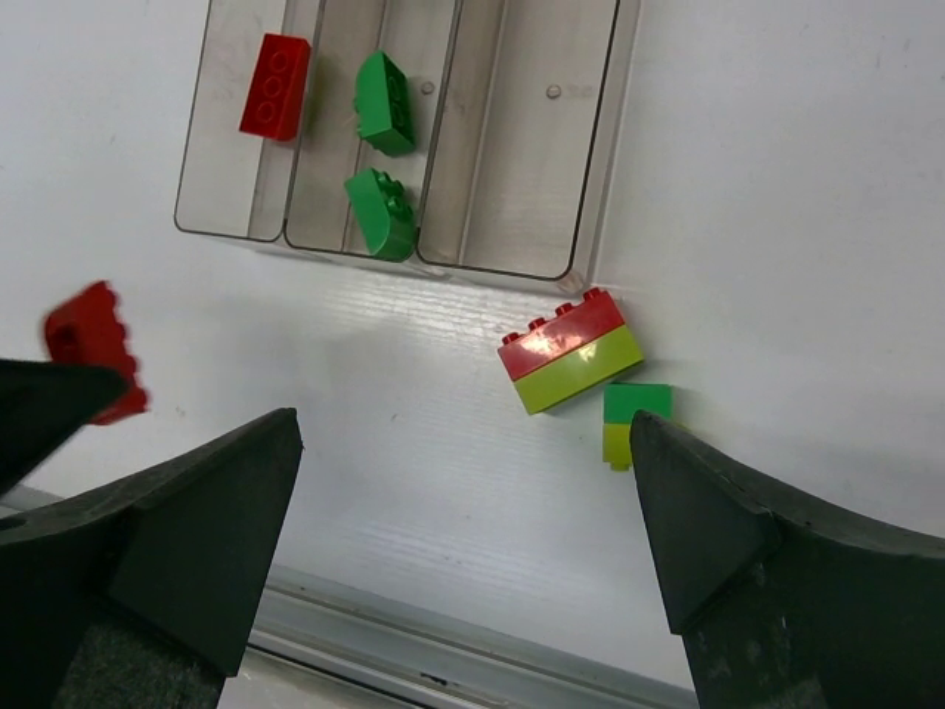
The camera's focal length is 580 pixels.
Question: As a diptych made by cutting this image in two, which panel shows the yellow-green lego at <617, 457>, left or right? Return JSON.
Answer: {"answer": "right"}

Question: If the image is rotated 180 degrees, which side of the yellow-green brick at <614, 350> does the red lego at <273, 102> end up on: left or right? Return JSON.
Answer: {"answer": "right"}

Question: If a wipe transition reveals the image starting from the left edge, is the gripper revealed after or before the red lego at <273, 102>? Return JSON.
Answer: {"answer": "after"}

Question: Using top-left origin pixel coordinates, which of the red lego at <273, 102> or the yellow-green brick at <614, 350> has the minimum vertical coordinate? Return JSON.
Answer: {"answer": "the red lego"}

